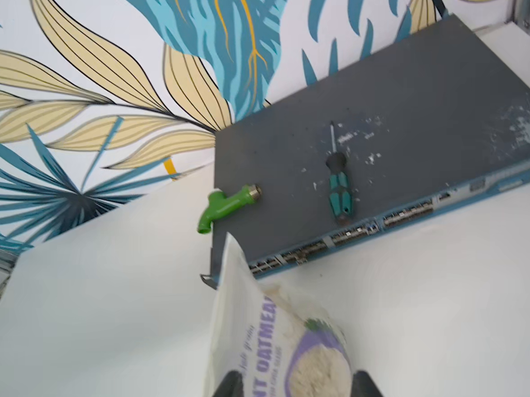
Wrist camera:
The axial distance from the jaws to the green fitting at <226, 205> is 333 millimeters.
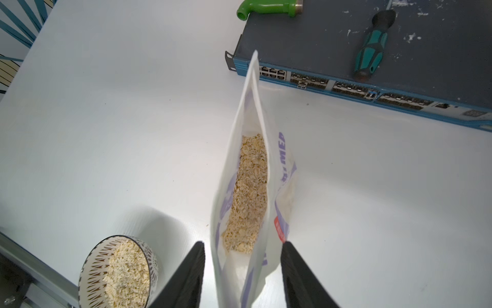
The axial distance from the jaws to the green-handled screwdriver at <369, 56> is 188 millimeters.
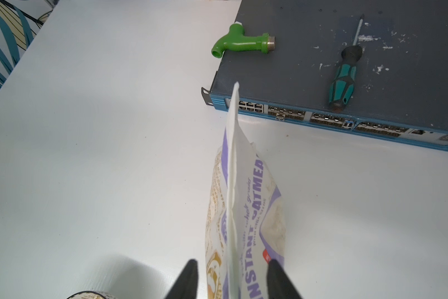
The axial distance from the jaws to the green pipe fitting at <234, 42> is 302 millimeters.
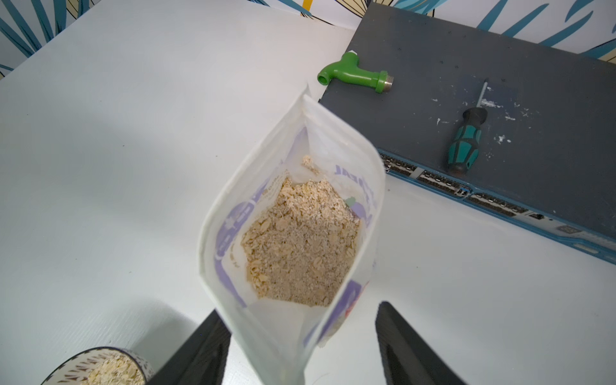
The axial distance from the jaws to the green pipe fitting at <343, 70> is 291 millimeters.
